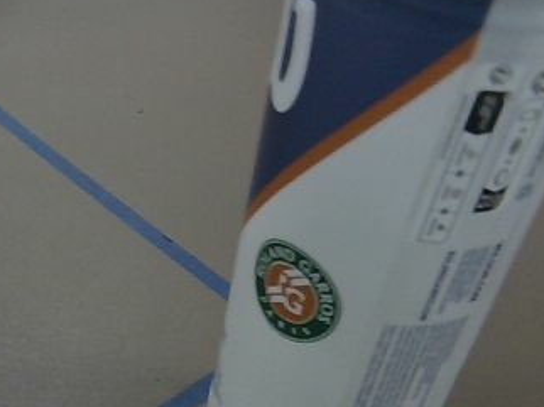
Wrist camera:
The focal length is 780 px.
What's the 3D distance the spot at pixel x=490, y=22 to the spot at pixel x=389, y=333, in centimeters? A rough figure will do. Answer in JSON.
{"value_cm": 8}
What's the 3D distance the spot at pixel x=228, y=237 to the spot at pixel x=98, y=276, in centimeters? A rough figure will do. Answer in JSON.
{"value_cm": 7}
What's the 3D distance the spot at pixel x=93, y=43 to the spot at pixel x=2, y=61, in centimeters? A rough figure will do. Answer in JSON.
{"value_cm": 7}
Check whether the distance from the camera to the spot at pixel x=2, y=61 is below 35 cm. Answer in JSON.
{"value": false}
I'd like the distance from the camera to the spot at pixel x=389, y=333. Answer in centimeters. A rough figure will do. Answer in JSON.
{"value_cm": 20}
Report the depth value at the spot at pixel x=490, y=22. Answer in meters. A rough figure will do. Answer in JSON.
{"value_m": 0.15}
